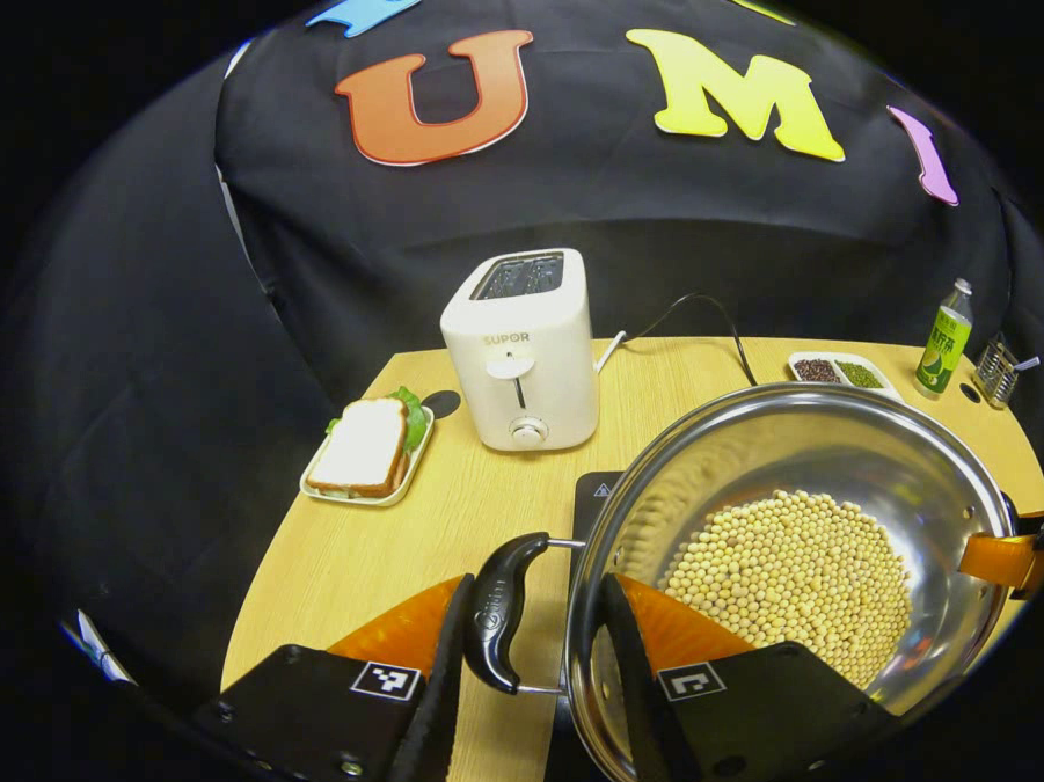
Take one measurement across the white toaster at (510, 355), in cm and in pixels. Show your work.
Physical size ≈ 10.9 cm
Opposite edges: (453, 364), (591, 343)
Size in the image = √((591 − 453)² + (364 − 343)²) = 140 px
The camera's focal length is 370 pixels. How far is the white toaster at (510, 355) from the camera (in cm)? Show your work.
Depth = focal length × physical size ÷ size in the image = 370 × 10.9 ÷ 140 = 28.8 cm
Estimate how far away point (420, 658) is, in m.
0.079
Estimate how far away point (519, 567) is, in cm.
13.5
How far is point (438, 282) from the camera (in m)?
0.496
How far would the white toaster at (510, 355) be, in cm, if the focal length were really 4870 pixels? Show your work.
Depth = focal length × physical size ÷ size in the image = 4870 × 10.9 ÷ 140 = 379.2 cm
